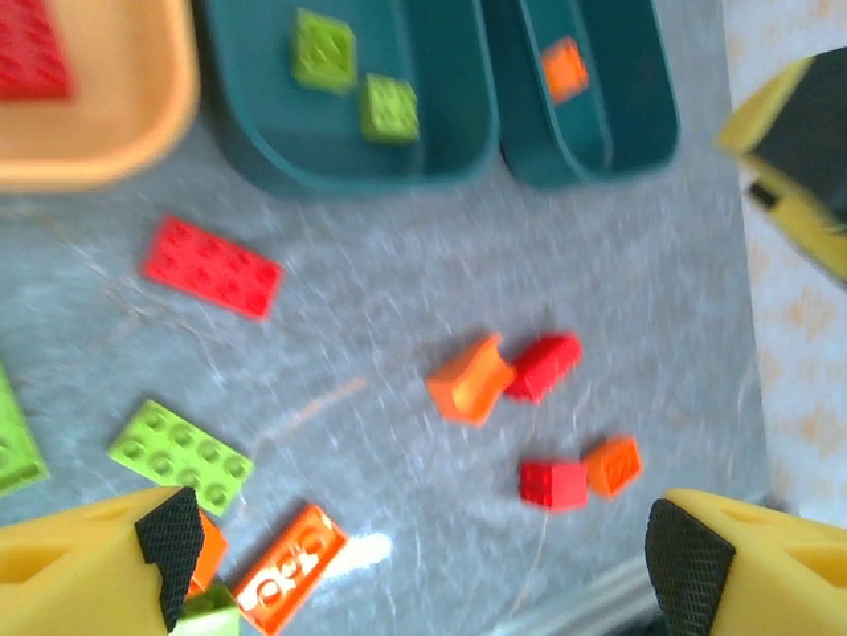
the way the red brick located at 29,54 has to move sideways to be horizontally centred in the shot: right.
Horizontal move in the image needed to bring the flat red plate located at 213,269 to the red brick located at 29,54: left.
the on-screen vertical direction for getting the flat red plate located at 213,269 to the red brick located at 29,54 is up
